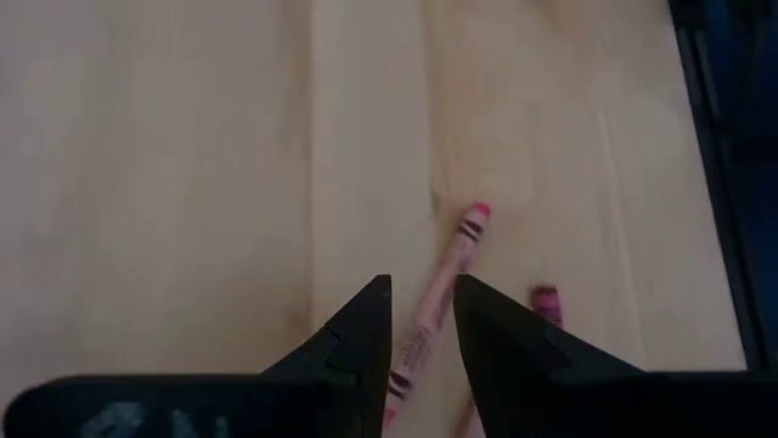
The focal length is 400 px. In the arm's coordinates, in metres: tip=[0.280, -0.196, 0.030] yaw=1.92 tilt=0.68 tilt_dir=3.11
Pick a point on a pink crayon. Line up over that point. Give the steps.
Pink crayon: pixel (441, 274)
Going straight down, the gripper lands at: (391, 300)
Offset right in the picture ≈ 0.020 m
Offset up in the picture ≈ 0.011 m
Picture right, in the arm's axes = (cos(yaw), sin(yaw)) = (cos(1.92), sin(1.92)) = (-0.342, 0.940)
Picture up, in the arm's axes = (-sin(yaw), cos(yaw)) = (-0.940, -0.342)
Move = offset right * picture right + offset up * picture up = 0.020 * (-0.342, 0.940) + 0.011 * (-0.940, -0.342) = (-0.017, 0.015) m
Goal = tip + move = (0.280, -0.196) + (-0.017, 0.015) = (0.263, -0.181) m
Distance to move = sqrt((-0.017)^2 + 0.015^2) = 0.023 m
Lined up before moving (within 0.02 m)? 0.023 >= 0.02, so no
